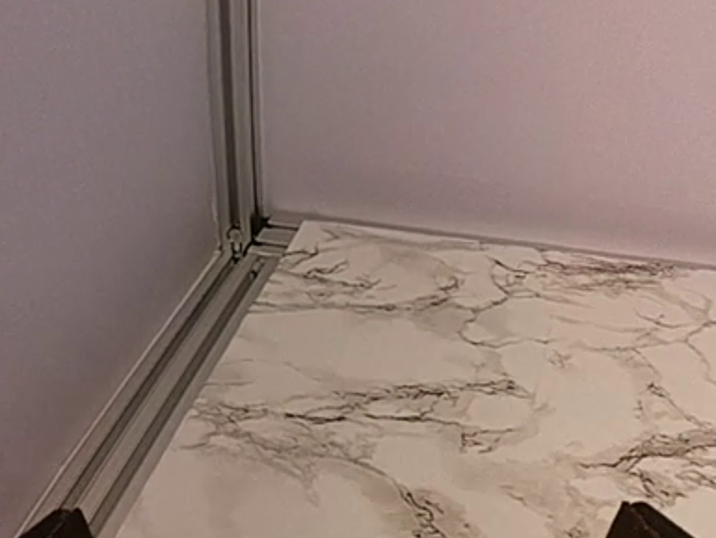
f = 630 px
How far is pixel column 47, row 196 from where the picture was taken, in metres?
0.284 m
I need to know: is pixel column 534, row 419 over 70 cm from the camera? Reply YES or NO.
NO
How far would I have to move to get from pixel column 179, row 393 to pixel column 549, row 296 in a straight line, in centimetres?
24.7 cm
